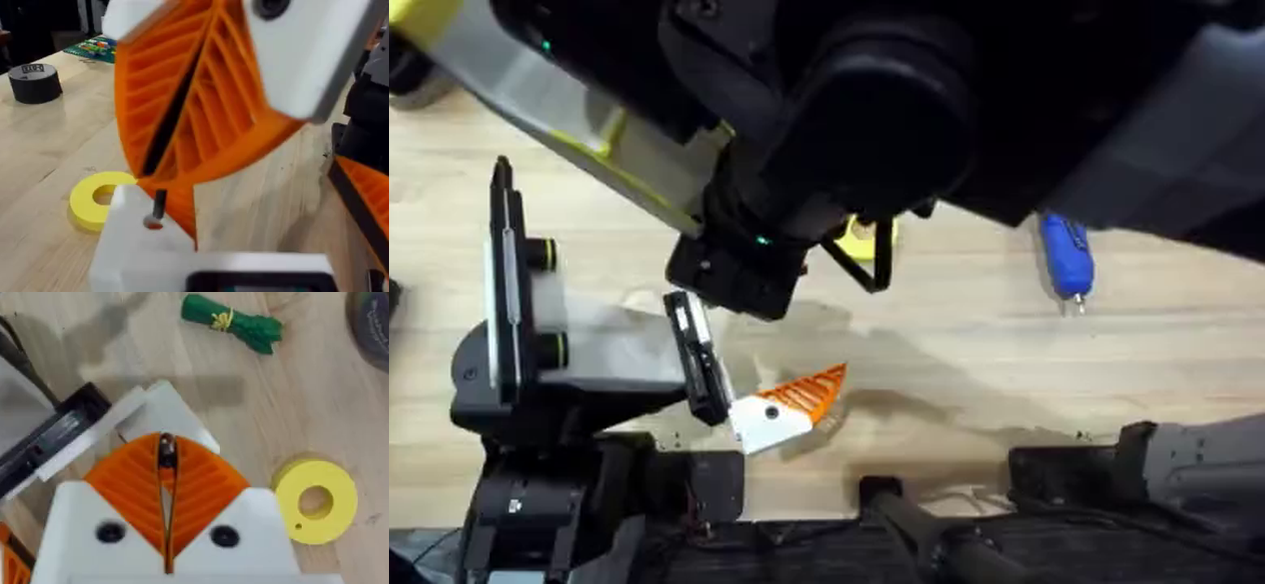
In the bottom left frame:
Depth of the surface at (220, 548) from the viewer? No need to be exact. 12 cm.
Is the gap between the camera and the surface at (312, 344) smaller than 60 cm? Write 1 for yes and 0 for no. 1
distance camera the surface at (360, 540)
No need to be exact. 45 cm.
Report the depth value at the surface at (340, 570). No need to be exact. 45 cm.
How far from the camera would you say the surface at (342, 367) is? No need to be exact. 42 cm.
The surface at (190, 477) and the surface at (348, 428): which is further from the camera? The surface at (348, 428).
